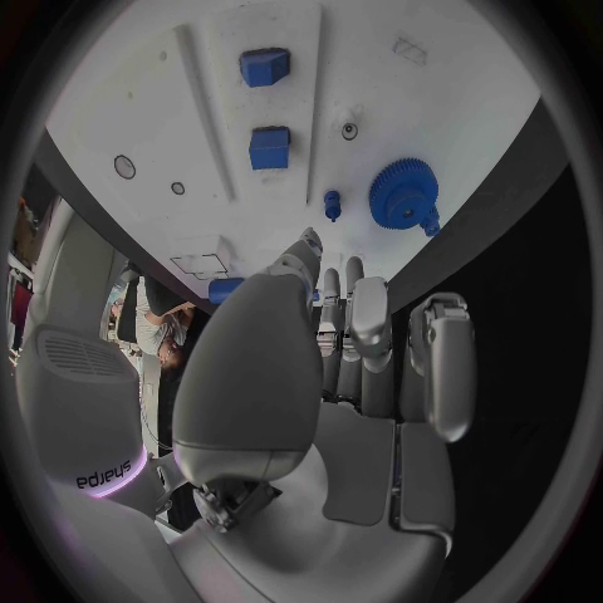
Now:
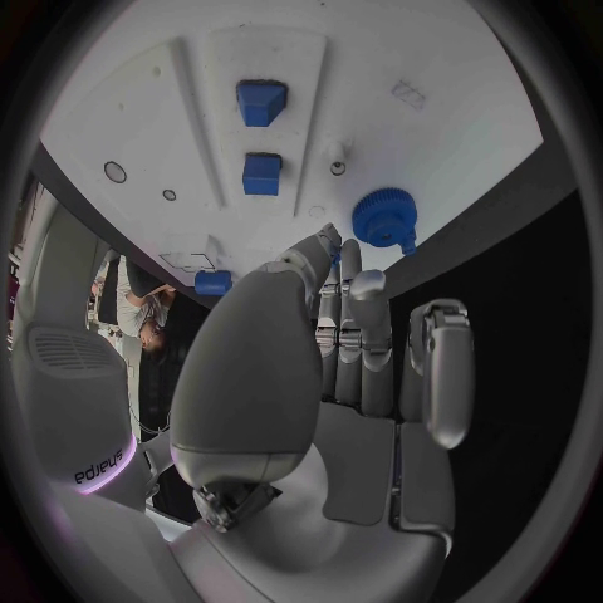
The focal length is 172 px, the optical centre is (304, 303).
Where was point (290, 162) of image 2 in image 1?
[299, 135]
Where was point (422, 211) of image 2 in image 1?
[442, 185]
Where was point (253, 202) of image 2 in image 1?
[262, 190]
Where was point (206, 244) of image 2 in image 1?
[218, 245]
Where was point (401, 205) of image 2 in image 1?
[420, 175]
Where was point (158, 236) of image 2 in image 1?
[170, 241]
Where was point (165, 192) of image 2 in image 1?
[173, 186]
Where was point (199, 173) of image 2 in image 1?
[206, 159]
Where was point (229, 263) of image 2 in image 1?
[242, 268]
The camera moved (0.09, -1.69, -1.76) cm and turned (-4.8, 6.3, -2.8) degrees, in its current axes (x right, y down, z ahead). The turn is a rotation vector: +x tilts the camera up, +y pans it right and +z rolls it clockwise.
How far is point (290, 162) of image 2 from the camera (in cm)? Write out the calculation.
Match in image 1: (299, 135)
Lens distortion: too large to triangulate
Depth by eye ≈ 9.5 cm
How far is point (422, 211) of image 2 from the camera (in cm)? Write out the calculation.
Match in image 1: (442, 185)
Lens distortion: too large to triangulate
Depth by eye ≈ 13.1 cm
